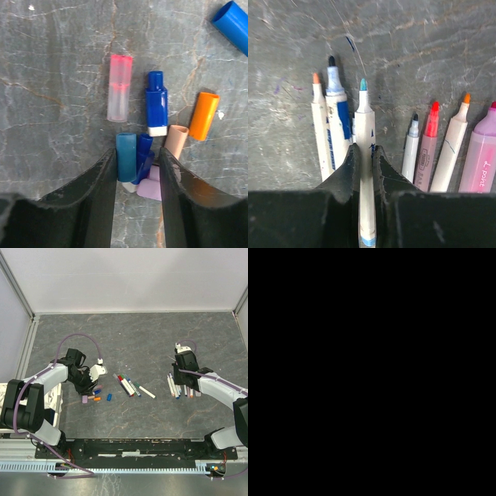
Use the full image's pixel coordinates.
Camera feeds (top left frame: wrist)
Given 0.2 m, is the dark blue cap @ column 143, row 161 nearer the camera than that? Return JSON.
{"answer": true}
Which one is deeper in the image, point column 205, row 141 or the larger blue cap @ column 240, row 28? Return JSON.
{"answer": "point column 205, row 141"}
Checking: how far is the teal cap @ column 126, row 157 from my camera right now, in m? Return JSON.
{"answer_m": 0.143}
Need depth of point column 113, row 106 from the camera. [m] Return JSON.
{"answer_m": 0.136}
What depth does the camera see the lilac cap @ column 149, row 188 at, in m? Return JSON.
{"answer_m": 0.151}
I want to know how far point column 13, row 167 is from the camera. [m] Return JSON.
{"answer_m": 0.161}
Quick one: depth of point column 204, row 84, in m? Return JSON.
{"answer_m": 0.140}
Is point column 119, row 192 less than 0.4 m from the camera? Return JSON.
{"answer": true}
